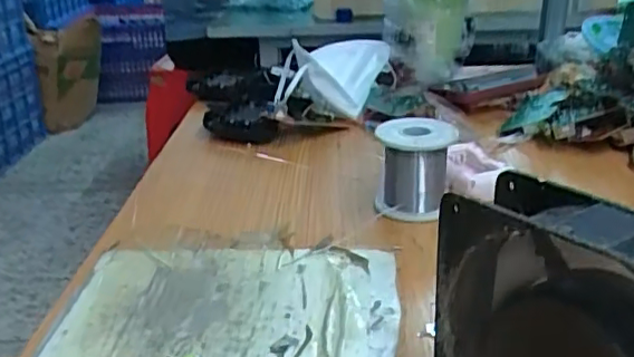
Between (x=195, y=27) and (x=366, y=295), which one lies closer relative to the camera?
(x=366, y=295)

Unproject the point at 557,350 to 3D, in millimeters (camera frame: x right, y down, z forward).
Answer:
(95, 68, 258)

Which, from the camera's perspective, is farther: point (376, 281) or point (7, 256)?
point (7, 256)

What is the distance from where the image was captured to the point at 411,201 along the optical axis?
1.666ft

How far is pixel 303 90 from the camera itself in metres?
0.754

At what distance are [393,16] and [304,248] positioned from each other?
0.566 meters

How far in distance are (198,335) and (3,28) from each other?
249.4cm

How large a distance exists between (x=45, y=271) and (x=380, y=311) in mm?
1672

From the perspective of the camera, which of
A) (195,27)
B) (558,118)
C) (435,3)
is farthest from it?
(195,27)

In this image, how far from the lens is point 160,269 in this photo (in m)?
0.437

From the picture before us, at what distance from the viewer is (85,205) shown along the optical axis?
2194mm

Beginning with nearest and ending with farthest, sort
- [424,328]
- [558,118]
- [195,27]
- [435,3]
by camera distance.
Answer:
[424,328] < [558,118] < [435,3] < [195,27]

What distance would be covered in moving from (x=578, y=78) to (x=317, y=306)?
448 mm

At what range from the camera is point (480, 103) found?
0.738 meters

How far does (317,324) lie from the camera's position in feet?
1.236

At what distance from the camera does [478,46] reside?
1315 mm

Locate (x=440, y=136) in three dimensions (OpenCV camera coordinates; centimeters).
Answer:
(9.3, -3.2, 49.4)

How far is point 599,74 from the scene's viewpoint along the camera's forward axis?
0.680 metres

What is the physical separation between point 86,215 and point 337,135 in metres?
1.646

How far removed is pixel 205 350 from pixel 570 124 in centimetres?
43.3

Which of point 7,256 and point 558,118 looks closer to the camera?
point 558,118

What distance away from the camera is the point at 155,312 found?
1.282 feet

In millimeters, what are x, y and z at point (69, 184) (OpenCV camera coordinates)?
(-908, 23, 2404)
